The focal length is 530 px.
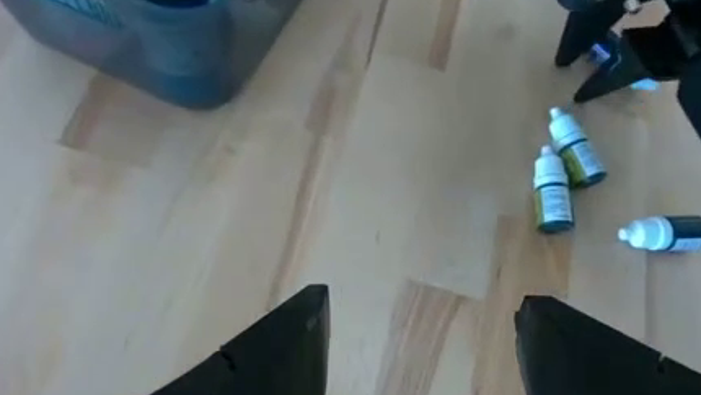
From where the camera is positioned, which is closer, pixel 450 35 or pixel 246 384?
pixel 246 384

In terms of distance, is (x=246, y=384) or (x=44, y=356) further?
(x=44, y=356)

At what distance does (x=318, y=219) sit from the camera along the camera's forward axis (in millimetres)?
271

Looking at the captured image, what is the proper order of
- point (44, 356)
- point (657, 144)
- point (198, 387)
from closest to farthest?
1. point (198, 387)
2. point (44, 356)
3. point (657, 144)

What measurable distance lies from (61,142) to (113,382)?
0.119 metres

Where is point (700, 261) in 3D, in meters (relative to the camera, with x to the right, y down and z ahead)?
(0.204, 0.037, 0.293)

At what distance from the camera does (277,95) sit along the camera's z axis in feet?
0.984

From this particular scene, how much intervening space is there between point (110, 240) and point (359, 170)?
12.7cm

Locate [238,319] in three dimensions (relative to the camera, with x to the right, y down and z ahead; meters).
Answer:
(-0.051, 0.056, 0.242)

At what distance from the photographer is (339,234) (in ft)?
0.885

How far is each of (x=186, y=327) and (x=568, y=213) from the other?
0.197m

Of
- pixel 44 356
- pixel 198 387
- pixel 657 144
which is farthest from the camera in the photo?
pixel 657 144

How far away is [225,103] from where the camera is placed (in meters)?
0.290

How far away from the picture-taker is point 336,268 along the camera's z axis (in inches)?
10.28

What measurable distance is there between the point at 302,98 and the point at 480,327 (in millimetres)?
157

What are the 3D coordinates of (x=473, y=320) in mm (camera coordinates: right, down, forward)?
(63, 63, 263)

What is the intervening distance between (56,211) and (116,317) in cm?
5.8

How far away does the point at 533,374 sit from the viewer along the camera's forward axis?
0.305 feet

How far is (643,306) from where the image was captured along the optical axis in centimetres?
27.7

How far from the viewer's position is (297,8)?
0.330m

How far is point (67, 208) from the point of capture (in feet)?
0.819

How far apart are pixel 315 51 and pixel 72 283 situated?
0.592 ft

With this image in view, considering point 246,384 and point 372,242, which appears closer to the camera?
point 246,384
